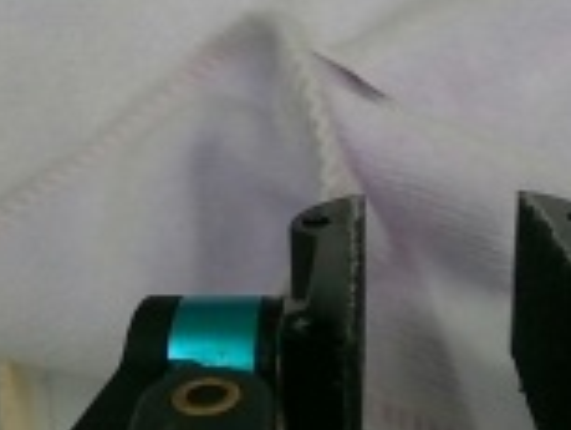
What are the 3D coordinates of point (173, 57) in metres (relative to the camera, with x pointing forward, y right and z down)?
(0.168, -0.022, -0.032)

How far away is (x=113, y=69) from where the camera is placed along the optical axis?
0.563 ft

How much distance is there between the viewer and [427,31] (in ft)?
0.52

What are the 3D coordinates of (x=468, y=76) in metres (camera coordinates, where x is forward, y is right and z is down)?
(0.154, 0.035, -0.027)

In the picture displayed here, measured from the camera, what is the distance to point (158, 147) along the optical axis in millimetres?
154

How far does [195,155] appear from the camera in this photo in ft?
0.50

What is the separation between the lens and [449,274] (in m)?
0.13

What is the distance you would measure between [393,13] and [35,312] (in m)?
0.09

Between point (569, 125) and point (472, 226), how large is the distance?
0.111 ft

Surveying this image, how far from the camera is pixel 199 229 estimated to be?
0.481 feet

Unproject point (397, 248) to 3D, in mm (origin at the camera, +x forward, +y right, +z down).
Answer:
(134, 19, 6)

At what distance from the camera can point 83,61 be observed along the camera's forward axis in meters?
0.17

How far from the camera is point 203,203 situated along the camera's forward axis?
0.15 m

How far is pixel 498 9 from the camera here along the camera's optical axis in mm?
162
